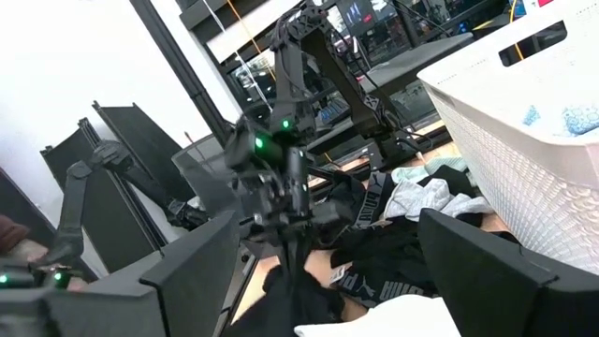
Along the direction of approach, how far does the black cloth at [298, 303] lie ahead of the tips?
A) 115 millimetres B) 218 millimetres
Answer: B)
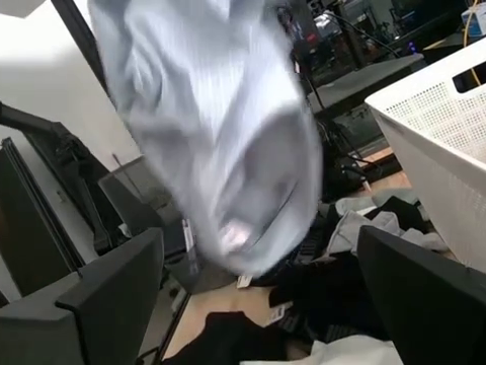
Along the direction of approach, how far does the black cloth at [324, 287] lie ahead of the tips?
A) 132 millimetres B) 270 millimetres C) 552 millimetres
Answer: B)
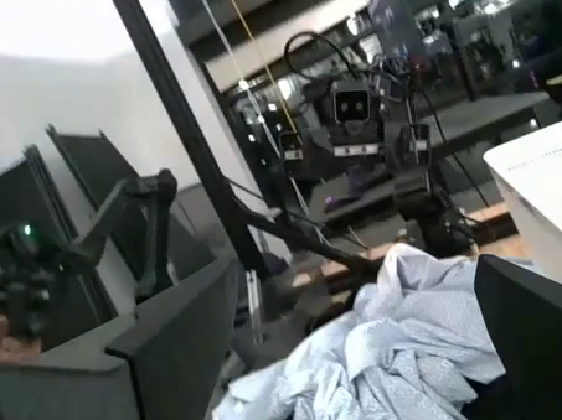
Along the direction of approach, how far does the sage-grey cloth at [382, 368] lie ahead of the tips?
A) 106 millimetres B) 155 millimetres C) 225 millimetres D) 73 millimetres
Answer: C)
